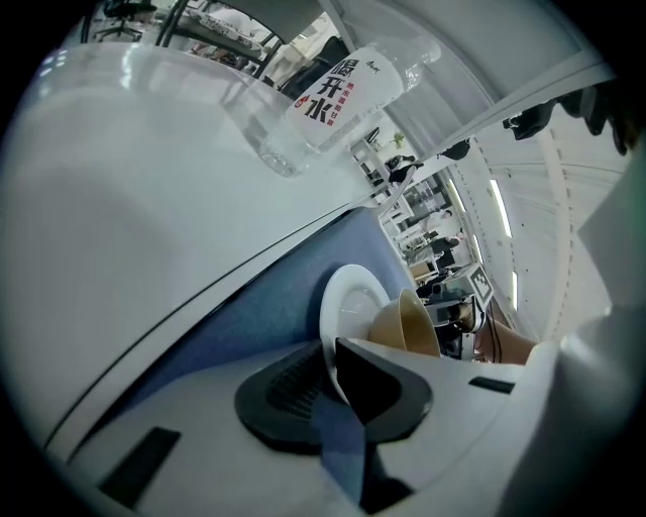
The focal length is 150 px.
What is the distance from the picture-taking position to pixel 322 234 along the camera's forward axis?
0.595 feet

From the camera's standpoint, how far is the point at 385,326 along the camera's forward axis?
5.57 inches

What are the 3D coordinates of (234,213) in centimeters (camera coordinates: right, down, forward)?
(-6.9, -3.9, 10.4)

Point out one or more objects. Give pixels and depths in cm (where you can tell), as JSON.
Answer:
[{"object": "plastic water bottle", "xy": [333, 96]}, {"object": "bowl", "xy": [408, 323], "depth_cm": 16.9}, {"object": "plate", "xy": [354, 304], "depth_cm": 15.2}]

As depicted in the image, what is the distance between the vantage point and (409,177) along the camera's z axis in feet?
2.311

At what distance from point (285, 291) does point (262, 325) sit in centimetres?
3.0

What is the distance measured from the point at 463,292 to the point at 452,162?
18.044 feet

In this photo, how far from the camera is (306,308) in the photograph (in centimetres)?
11.7

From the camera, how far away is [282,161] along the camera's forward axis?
0.484ft

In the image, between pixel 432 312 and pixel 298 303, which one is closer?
pixel 298 303

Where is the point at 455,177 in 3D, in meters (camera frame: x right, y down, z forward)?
(4.132, -2.770, 3.564)

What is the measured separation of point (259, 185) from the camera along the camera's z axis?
0.135 m

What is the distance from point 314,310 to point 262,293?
4.7 centimetres

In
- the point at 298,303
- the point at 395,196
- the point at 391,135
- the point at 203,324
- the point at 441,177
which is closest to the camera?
the point at 203,324

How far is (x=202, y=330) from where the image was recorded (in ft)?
0.206

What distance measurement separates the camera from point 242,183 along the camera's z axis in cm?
11.9

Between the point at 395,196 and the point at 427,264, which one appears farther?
the point at 427,264

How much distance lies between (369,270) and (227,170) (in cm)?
21.9
